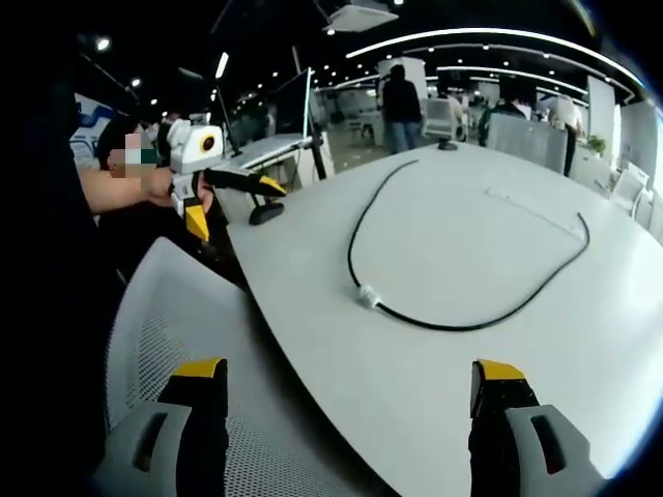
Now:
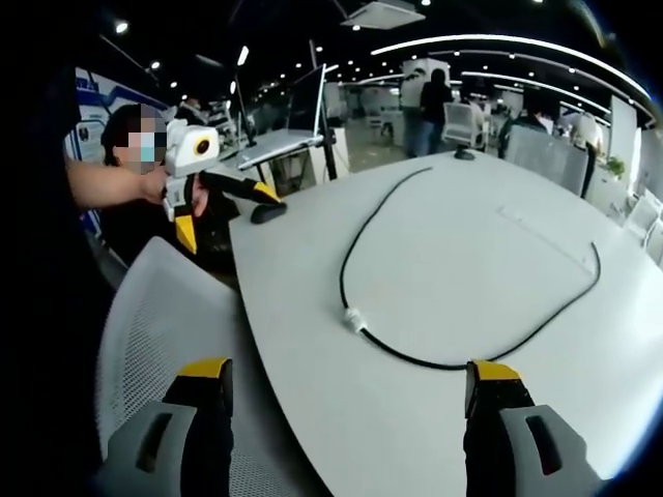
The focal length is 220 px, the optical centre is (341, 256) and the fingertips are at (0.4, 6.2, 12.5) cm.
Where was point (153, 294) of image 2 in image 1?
[162, 293]
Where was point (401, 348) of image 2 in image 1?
[416, 316]
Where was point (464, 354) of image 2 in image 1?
[470, 316]
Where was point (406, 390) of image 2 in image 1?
[426, 354]
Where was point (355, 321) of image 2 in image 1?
[370, 297]
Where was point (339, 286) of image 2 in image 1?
[348, 268]
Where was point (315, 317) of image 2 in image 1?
[329, 299]
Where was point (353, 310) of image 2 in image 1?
[366, 287]
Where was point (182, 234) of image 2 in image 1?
[194, 223]
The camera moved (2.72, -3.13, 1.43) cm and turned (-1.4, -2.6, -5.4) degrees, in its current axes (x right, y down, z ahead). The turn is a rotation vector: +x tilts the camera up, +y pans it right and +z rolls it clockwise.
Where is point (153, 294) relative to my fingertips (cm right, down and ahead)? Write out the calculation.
In image 1: (162, 293)
Lens distortion: too large to triangulate
Estimated depth ≈ 20.9 cm
Right of the camera ≈ -24.9 cm
Down from the camera ≈ 5.0 cm
From the fingertips = (right, down, depth) − fingertips = (-24.9, 5.0, 20.9) − (0.4, 6.2, 12.5) = (-25.3, -1.2, 8.4) cm
Between the fingers? no
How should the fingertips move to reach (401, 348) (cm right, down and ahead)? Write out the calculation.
In image 1: (416, 316)
Lens distortion: too large to triangulate
Estimated depth ≈ 23.5 cm
Right of the camera ≈ 7.1 cm
Down from the camera ≈ 10.7 cm
From the fingertips = (right, down, depth) − fingertips = (7.1, 10.7, 23.5) − (0.4, 6.2, 12.5) = (6.7, 4.5, 11.0) cm
Between the fingers? no
